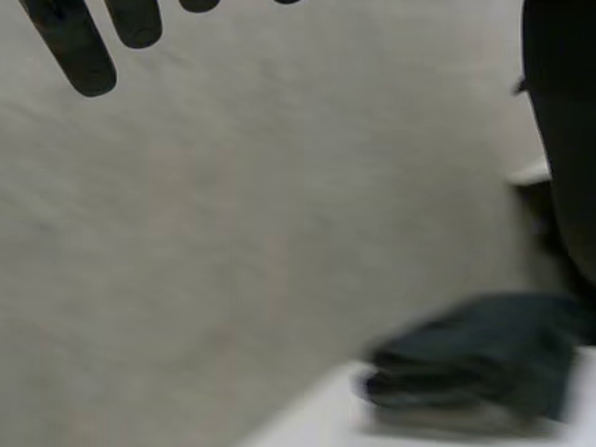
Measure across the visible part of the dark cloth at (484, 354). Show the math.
True size ≈ 22.0 cm
Opposite edges: (376, 347), (572, 360)
Apparent size = √((572 - 376)² + (360 - 347)²) = 196 px
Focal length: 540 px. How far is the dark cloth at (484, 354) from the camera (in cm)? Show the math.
Depth = focal length × true size / apparent size = 540 × 22.0 / 196 = 60.6 cm
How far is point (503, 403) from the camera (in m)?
0.563
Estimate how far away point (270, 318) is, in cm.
89.8
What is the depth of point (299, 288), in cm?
96.2
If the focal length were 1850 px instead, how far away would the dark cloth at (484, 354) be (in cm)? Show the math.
Depth = focal length × true size / apparent size = 1850 × 22.0 / 196 = 207.7 cm
